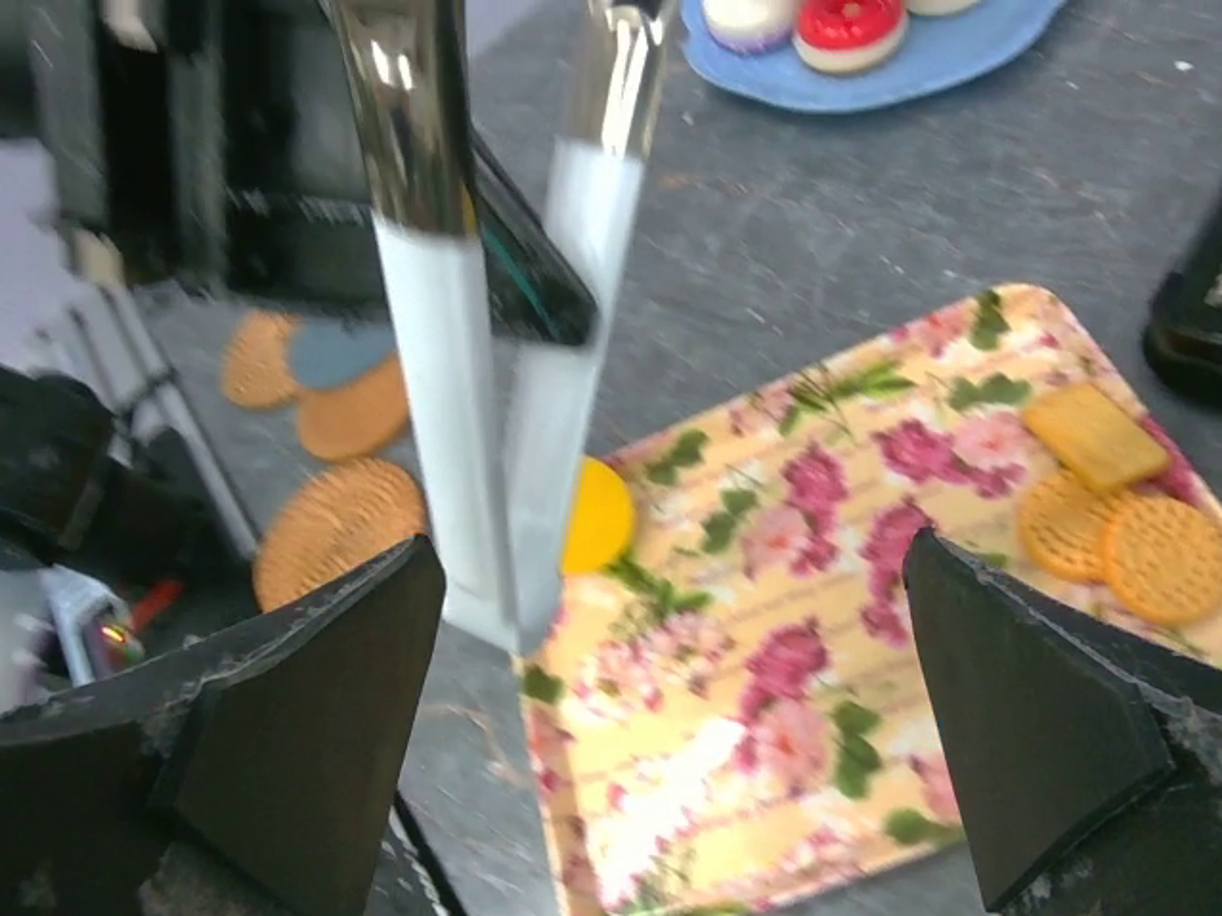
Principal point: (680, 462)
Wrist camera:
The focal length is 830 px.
- From the gripper camera's point of view, where exactly is the yellow biscuit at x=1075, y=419? Please answer with x, y, z in inches using the axes x right, y down, z forward.
= [6.6, -0.7, 13.7]
